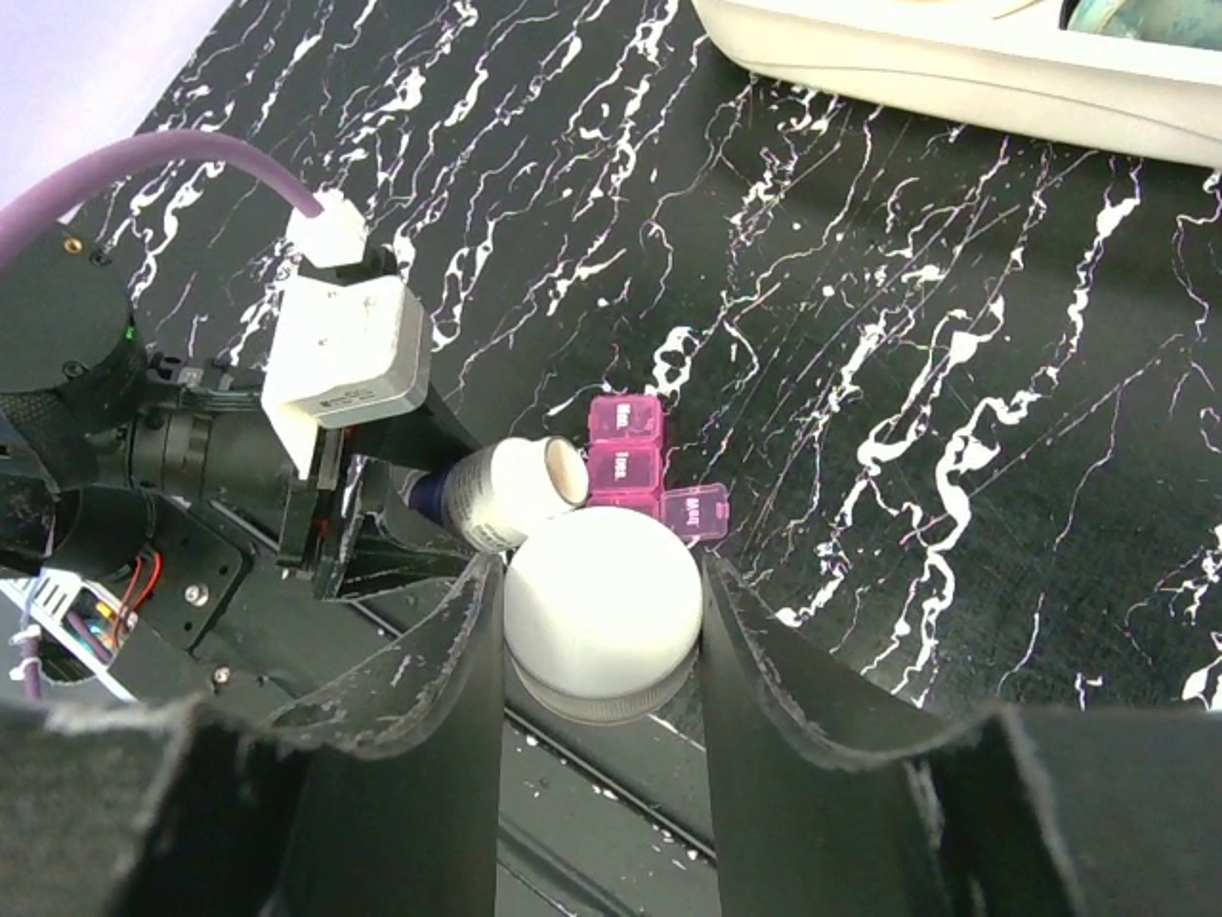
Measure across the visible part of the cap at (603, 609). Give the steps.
Physical span ≈ 4.0 cm
Edge pixels: (603, 507), (603, 723)
Span in the image = 723 − 507 = 216 px
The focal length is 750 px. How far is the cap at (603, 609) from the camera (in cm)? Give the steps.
Distance = focal length × physical span ÷ span in the image = 750 × 4.0 ÷ 216 = 13.9 cm
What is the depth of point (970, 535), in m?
0.374
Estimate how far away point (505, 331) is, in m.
0.479
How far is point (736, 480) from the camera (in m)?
0.412
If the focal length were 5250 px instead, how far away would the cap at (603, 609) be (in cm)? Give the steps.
Distance = focal length × physical span ÷ span in the image = 5250 × 4.0 ÷ 216 = 97.2 cm
